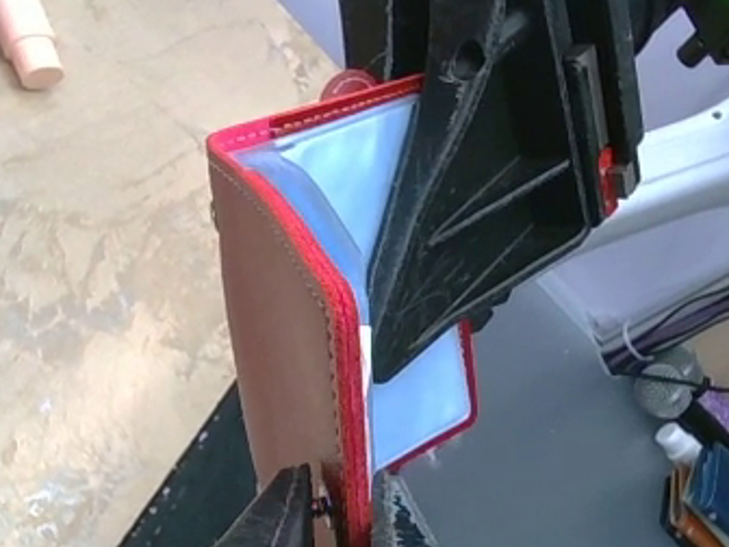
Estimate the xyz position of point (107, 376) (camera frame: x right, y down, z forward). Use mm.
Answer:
(-137, 55, 451)

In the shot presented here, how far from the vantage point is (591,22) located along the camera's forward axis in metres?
0.226

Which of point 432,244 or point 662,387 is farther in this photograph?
point 662,387

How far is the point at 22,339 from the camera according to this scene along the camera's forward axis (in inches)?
16.88

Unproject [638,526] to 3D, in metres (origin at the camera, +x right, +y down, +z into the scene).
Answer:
(0.240, 0.221, 0.717)

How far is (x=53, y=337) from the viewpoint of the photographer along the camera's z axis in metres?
0.442

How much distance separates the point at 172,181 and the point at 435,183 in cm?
38.5

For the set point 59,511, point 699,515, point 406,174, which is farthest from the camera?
point 699,515

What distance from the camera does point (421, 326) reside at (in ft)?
0.707

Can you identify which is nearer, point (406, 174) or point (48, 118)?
point (406, 174)

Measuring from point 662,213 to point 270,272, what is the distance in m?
0.407

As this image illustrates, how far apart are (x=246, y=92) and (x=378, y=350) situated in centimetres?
49.6

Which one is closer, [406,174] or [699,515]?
[406,174]

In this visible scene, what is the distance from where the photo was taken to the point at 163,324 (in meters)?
0.495

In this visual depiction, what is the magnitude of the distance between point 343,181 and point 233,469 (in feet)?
1.006

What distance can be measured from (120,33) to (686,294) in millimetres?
543

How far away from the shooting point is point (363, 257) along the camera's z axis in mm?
208

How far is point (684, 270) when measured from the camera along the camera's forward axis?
0.799 metres

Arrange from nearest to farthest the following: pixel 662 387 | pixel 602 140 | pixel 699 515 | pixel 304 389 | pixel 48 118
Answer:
pixel 304 389
pixel 602 140
pixel 48 118
pixel 699 515
pixel 662 387

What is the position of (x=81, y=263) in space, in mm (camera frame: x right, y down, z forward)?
(-158, -5, 479)

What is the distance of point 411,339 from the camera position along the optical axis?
0.213 meters

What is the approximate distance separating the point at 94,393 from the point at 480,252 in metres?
0.282

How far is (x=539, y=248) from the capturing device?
23.7 cm
